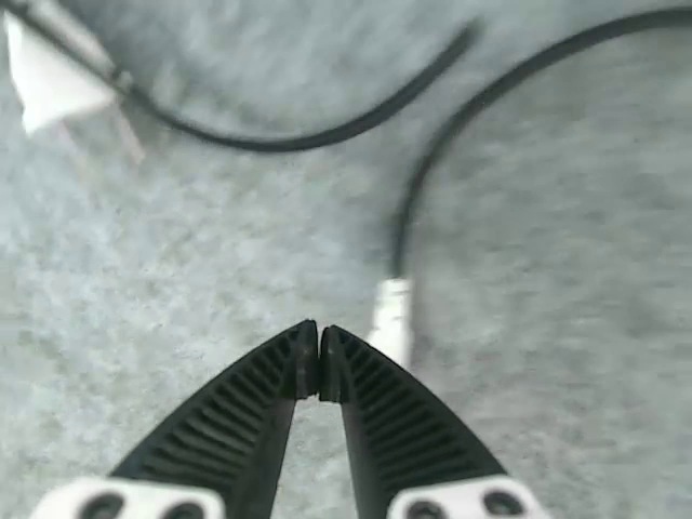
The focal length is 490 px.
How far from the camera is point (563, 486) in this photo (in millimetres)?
179

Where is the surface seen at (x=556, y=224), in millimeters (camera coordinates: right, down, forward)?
(56, -10, 137)

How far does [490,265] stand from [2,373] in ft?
0.533

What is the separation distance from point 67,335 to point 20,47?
8.6 centimetres

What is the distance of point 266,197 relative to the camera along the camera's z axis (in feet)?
0.442

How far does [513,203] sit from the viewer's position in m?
0.135

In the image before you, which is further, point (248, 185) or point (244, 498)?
point (248, 185)

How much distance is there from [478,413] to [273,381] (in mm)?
89

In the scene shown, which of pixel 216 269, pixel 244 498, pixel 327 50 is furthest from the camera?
pixel 216 269

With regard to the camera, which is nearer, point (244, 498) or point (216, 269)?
point (244, 498)

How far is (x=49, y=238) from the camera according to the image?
14.1 cm

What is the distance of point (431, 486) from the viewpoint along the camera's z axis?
7.9 centimetres

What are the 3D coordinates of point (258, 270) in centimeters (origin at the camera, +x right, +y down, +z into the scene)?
(-2.9, 0.3, 14.5)

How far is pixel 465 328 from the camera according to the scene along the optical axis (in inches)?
5.99

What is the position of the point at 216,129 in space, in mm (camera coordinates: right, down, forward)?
(-37, -34, 127)

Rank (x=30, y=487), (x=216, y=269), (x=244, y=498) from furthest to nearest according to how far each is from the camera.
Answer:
1. (x=30, y=487)
2. (x=216, y=269)
3. (x=244, y=498)

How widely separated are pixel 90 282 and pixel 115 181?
0.035m

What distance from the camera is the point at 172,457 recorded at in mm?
82

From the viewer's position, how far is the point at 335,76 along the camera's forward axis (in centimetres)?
12.1

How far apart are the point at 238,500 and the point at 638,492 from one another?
0.168m

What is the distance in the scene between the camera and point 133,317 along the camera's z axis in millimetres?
152

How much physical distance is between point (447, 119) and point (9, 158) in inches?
4.62

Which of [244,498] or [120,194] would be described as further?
[120,194]
